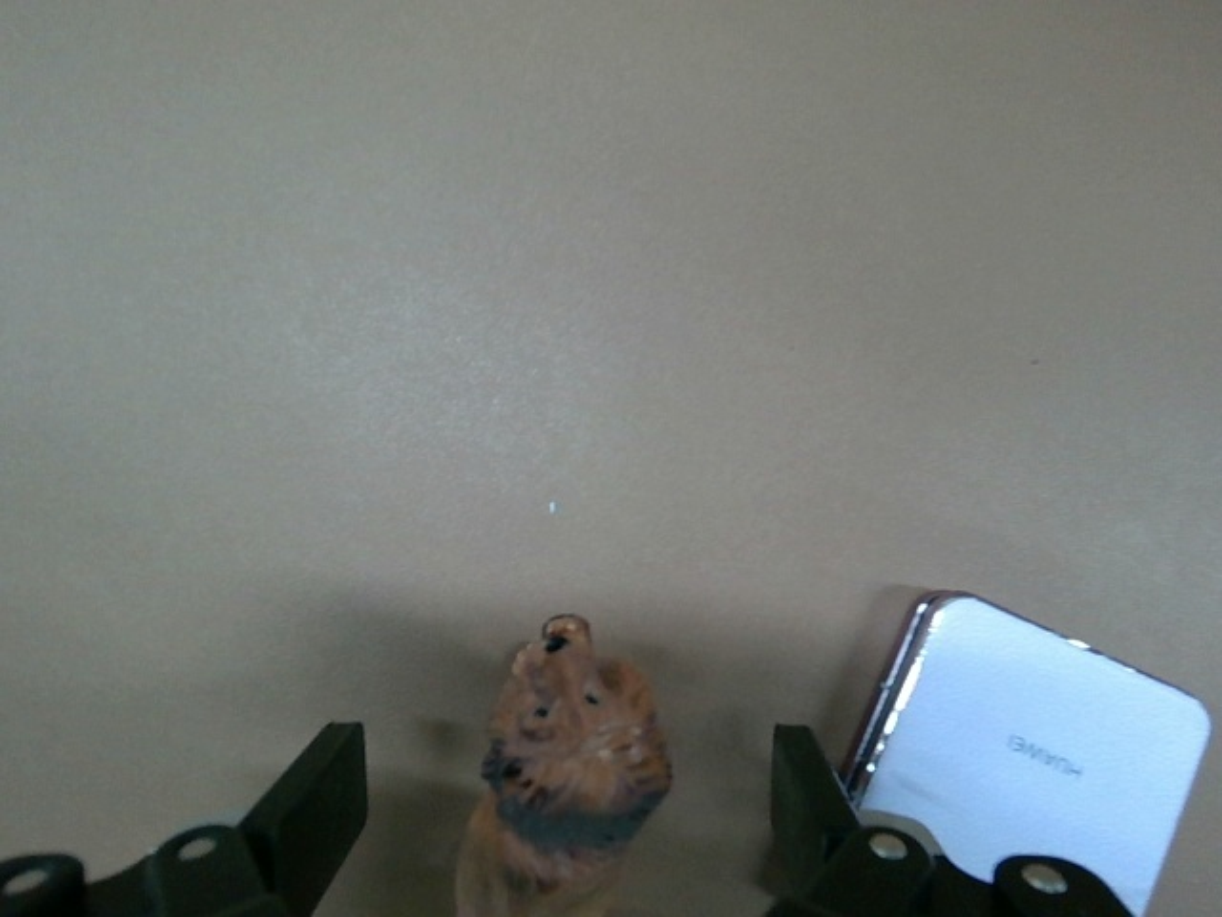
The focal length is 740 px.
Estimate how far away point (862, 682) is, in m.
0.192
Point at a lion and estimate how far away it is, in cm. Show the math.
Position in the image: (566, 774)
Edge pixels: (483, 757), (664, 798)
Apparent size = √((664 - 483)² + (798 - 757)²) = 186 px
Physical size ≈ 3.1 cm
Distance from the camera = focal length × physical size / apparent size = 740 × 3.1 / 186 = 12.3 cm
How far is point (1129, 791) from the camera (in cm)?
18.4
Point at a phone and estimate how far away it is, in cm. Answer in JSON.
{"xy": [1032, 755], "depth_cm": 18.3}
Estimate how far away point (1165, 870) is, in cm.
19.5
